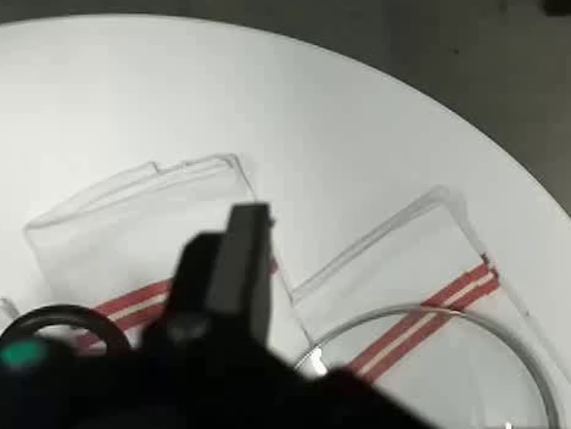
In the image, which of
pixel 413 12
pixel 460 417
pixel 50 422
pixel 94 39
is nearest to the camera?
pixel 50 422

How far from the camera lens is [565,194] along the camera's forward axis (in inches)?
58.88

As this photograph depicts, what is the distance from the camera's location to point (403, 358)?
0.697 m

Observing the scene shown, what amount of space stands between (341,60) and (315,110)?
0.137 feet

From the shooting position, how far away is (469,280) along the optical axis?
0.694 m

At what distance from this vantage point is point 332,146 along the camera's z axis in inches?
26.08

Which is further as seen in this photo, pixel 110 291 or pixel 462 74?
pixel 462 74

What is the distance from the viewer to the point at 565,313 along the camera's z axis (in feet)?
2.330

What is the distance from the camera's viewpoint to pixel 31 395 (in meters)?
0.104

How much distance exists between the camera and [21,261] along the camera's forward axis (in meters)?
0.647

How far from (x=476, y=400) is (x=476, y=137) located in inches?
8.21

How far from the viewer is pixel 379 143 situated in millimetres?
666

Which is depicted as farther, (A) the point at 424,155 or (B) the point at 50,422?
(A) the point at 424,155

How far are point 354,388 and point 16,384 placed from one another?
1.51 inches

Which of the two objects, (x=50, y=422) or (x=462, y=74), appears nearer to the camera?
(x=50, y=422)

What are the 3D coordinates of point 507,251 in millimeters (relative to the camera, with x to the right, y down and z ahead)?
(174, 29, 694)

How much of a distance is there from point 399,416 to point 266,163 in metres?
0.567

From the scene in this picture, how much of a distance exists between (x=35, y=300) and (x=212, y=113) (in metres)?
0.181

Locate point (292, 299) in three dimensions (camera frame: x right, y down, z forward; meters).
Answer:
(0.006, 0.062, 0.676)

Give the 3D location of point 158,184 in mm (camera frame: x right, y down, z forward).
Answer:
(-90, -22, 650)

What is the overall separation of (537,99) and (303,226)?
912mm

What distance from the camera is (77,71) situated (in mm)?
630

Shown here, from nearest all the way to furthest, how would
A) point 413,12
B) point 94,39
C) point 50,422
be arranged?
point 50,422 → point 94,39 → point 413,12
